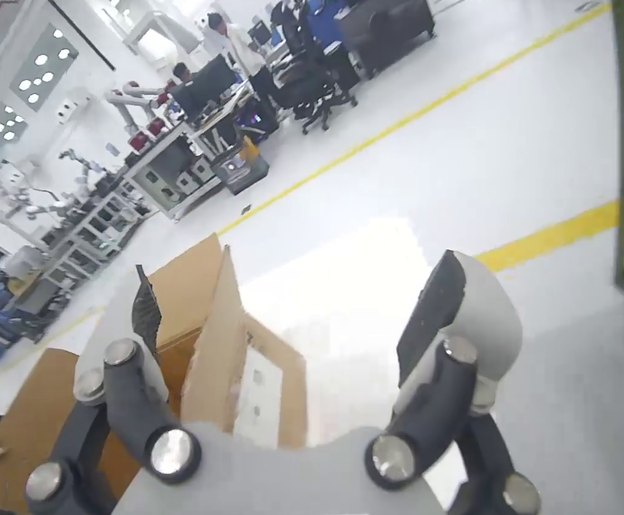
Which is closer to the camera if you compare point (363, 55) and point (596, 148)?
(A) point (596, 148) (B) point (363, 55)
A
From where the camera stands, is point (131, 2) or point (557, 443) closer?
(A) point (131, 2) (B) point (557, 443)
B
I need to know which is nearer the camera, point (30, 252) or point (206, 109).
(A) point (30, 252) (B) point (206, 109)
B
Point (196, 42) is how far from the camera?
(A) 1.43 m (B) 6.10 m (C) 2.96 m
C
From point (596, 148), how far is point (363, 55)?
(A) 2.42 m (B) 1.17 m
A
